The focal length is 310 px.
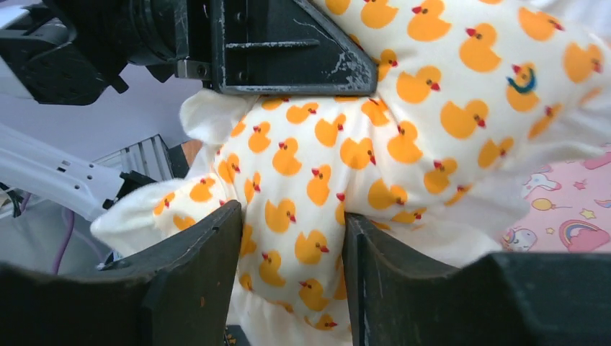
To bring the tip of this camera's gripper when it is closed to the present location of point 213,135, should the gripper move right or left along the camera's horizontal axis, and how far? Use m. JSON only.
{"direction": "left", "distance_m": 0.044}

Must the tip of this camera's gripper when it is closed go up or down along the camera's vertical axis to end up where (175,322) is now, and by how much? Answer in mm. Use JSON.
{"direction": "down", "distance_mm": 19}

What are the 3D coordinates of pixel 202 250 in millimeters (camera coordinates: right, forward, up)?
(-30, 94, -24)

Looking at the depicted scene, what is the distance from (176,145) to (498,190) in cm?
73.6

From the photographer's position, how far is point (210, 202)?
15.1 centimetres

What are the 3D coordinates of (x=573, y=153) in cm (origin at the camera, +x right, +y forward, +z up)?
(11.3, 12.8, 0.8)

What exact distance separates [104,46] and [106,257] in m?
0.43

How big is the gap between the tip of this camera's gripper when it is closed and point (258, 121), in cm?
4.6

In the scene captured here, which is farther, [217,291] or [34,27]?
[34,27]

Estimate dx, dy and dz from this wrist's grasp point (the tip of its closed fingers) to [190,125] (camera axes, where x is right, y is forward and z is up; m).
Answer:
(-0.058, 0.028, 0.044)

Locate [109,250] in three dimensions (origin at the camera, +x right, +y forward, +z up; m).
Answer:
(-0.336, 0.532, -0.137)

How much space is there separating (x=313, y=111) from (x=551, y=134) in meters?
0.10

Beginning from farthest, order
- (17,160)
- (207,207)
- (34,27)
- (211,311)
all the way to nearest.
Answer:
(17,160)
(34,27)
(207,207)
(211,311)

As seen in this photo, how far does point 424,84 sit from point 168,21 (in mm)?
152

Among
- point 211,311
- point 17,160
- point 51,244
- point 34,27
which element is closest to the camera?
point 211,311

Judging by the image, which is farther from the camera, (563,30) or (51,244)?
(51,244)

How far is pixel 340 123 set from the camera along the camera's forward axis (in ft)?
0.44

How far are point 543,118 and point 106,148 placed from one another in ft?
2.54

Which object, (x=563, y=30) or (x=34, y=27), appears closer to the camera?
(x=563, y=30)

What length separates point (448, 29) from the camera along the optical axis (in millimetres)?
117

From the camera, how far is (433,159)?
0.12 m

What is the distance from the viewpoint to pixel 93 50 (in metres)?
0.22

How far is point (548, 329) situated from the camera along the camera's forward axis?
29 millimetres

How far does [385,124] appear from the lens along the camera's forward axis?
0.425 feet

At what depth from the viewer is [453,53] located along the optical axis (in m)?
0.12

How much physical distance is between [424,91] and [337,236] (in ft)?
0.22

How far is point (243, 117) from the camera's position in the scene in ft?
0.55
